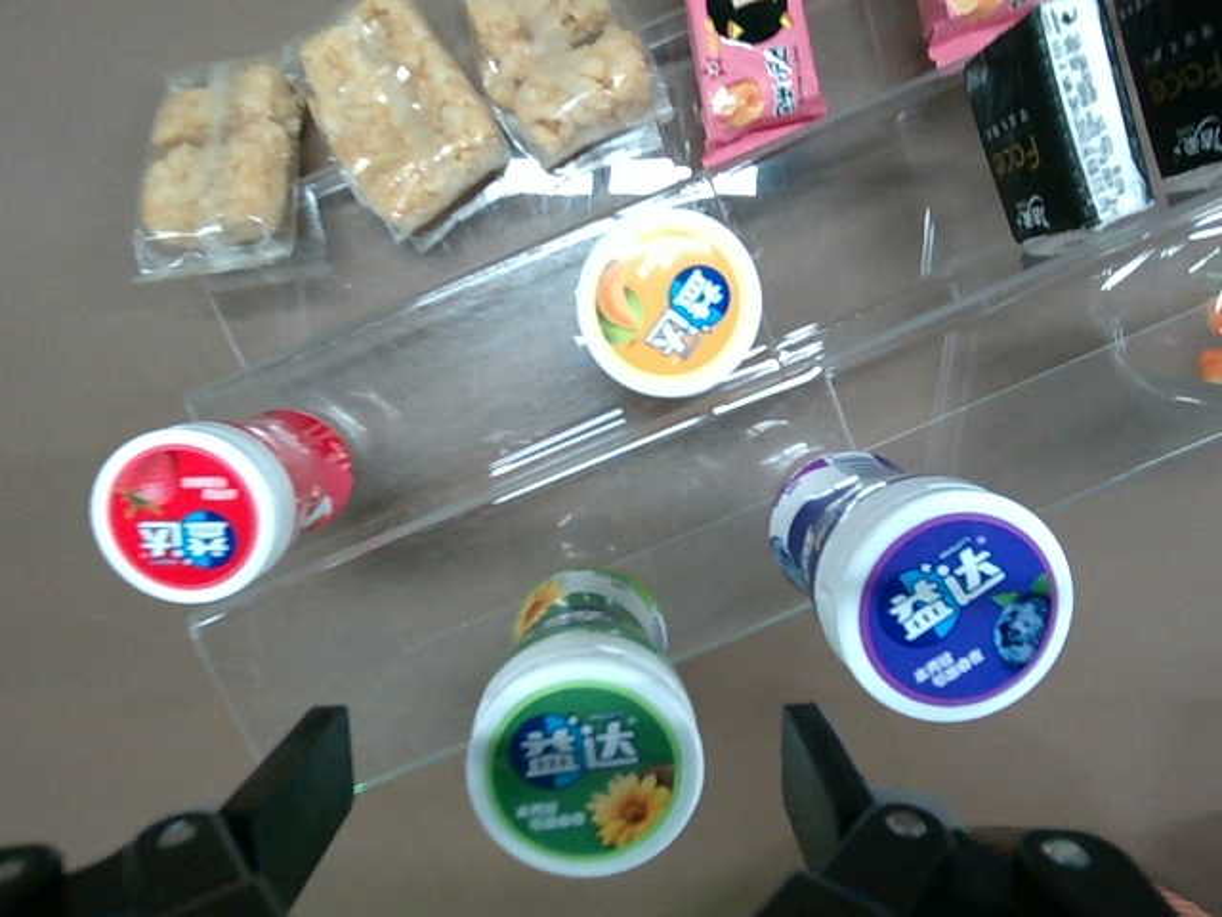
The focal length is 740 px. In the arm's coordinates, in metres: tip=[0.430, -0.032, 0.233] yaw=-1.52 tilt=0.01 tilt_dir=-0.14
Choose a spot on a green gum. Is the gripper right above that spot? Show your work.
Green gum: pixel (587, 751)
Going straight down, the gripper lands at: (576, 692)
Gap right in the picture ≈ 0.002 m
Gap up in the picture ≈ -0.014 m
Picture right, in the arm's axes = (cos(yaw), sin(yaw)) = (cos(-1.52), sin(-1.52)) = (0.051, -0.999)
Picture up, in the arm's axes = (-sin(yaw), cos(yaw)) = (0.999, 0.051)
Move = gap right · picture right + gap up · picture up = 0.002 · (0.051, -0.999) + (-0.014) · (0.999, 0.051) = (-0.014, -0.003) m
Goal = tip + move = (0.430, -0.032) + (-0.014, -0.003) = (0.416, -0.035) m
Length of the move = √((-0.014)² + (-0.003)²) = 0.014 m
Lined up (within 0.02 m)? 0.014 < 0.02, so yes
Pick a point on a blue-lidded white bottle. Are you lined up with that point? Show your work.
Blue-lidded white bottle: pixel (946, 598)
Going straight down, the gripper lands at: (576, 692)
Gap right in the picture ≈ 0.083 m
Gap up in the picture ≈ 0.020 m
Picture right, in the arm's axes = (cos(yaw), sin(yaw)) = (cos(-1.52), sin(-1.52)) = (0.051, -0.999)
Picture up, in the arm's axes = (-sin(yaw), cos(yaw)) = (0.999, 0.051)
Move = gap right · picture right + gap up · picture up = 0.083 · (0.051, -0.999) + 0.020 · (0.999, 0.051) = (0.024, -0.082) m
Goal = tip + move = (0.430, -0.032) + (0.024, -0.082) = (0.454, -0.114) m
Length of the move = √(0.024² + (-0.082)²) = 0.085 m
Lined up (within 0.02 m)? 0.085 ≥ 0.02, so no
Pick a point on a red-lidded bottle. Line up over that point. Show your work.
Red-lidded bottle: pixel (197, 512)
Going straight down, the gripper lands at: (576, 692)
Gap right in the picture ≈ -0.117 m
Gap up in the picture ≈ 0.031 m
Picture right, in the arm's axes = (cos(yaw), sin(yaw)) = (cos(-1.52), sin(-1.52)) = (0.051, -0.999)
Picture up, in the arm's axes = (-sin(yaw), cos(yaw)) = (0.999, 0.051)
Move = gap right · picture right + gap up · picture up = -0.117 · (0.051, -0.999) + 0.031 · (0.999, 0.051) = (0.025, 0.118) m
Goal = tip + move = (0.430, -0.032) + (0.025, 0.118) = (0.455, 0.086) m
Length of the move = √(0.025² + 0.118²) = 0.121 m
Lined up to begin with (within 0.02 m)? 0.121 ≥ 0.02, so no
